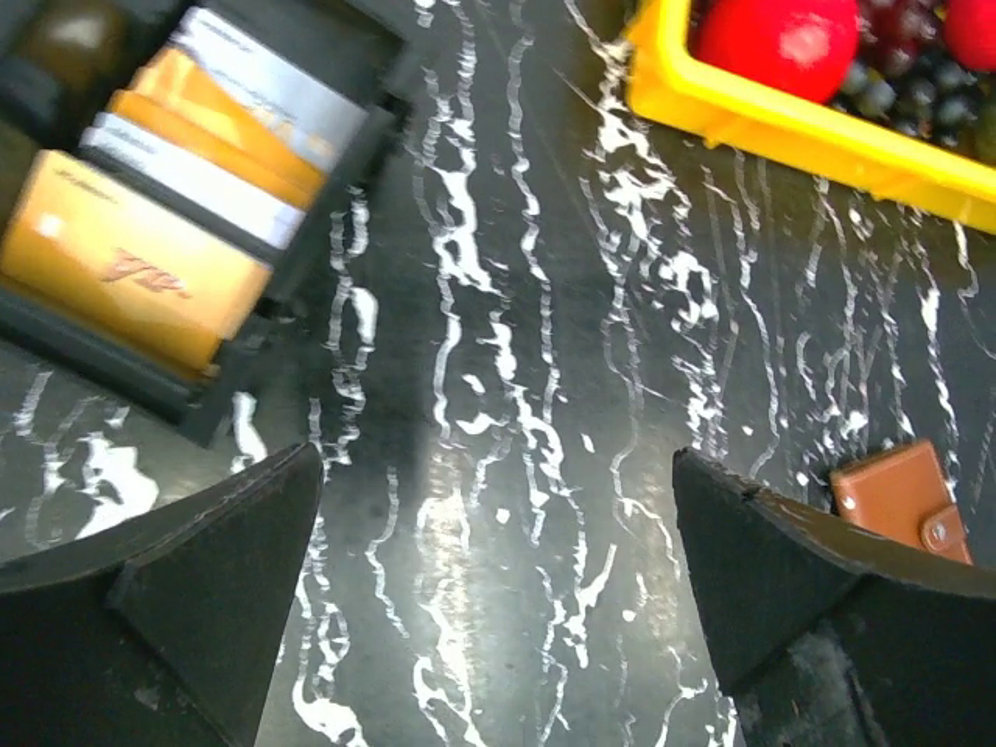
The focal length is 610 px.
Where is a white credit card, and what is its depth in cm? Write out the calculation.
Position in the image: (237, 201)
Opposite edges: (182, 195), (201, 159)
Size in pixels = √((201 - 182)² + (195 - 159)²) = 41 px
Actual size ≈ 1.7 cm
Distance from the camera = focal length · actual size / size in pixels = 610 · 1.7 / 41 = 25.3 cm
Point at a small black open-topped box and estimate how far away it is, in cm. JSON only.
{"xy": [333, 39], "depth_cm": 24.9}
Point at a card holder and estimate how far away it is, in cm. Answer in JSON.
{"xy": [894, 494], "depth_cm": 36.3}
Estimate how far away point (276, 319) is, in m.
0.208
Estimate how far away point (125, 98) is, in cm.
24.6
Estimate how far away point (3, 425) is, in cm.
24.8
